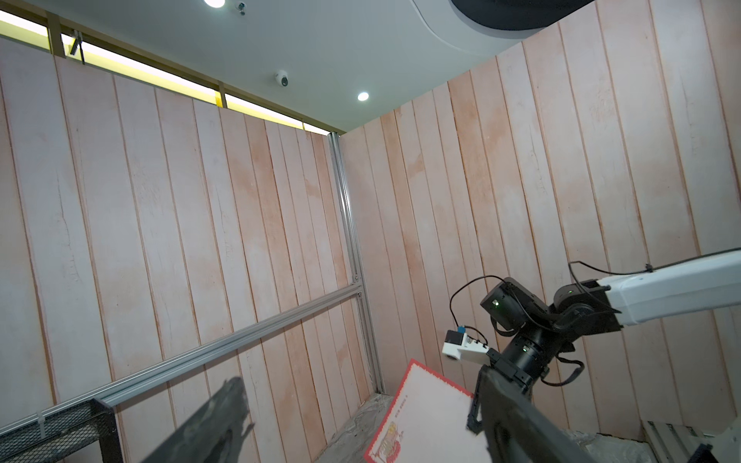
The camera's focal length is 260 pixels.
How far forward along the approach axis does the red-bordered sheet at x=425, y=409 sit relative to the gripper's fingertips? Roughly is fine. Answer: ~0.20 metres
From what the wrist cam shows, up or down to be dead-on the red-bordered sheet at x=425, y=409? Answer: down
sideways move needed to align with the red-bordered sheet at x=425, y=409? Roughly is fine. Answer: 0.10 metres right
